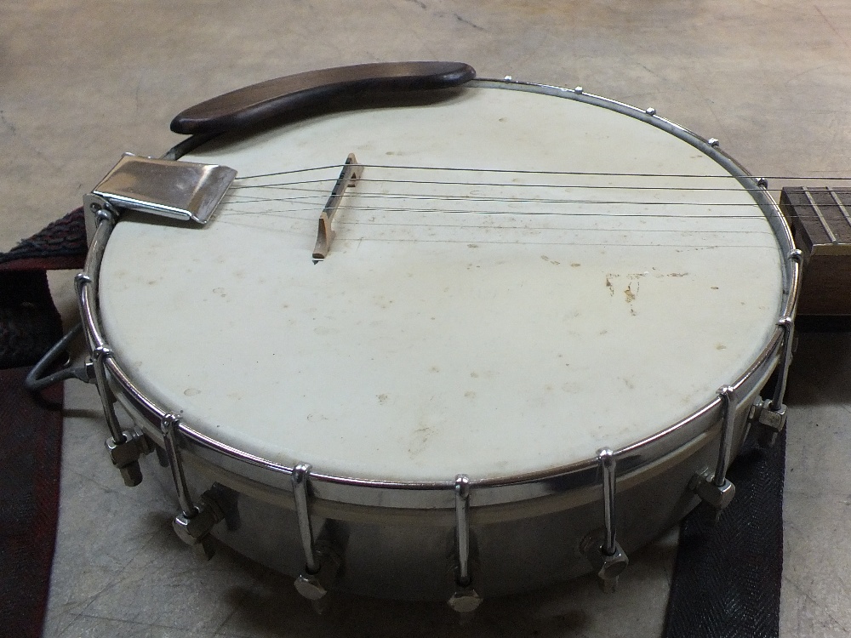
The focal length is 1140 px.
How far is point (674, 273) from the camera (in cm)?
48.7
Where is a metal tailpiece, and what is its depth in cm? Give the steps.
Location: (162, 187)
Edges: (94, 189), (226, 187)
Size in the image = √((226 - 94)² + (189 - 187)²) = 132 px
Actual size ≈ 6.2 cm
Depth = focal length × actual size / size in the image = 1140 × 6.2 / 132 = 53.5 cm
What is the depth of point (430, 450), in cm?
42.2
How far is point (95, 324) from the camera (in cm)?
47.5
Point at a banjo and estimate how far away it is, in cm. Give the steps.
Location: (434, 327)
Edges: (82, 312), (791, 338)
Size in the image = √((791 - 82)² + (338 - 312)²) = 709 px
Actual size ≈ 29.4 cm
Depth = focal length × actual size / size in the image = 1140 × 29.4 / 709 = 47.3 cm
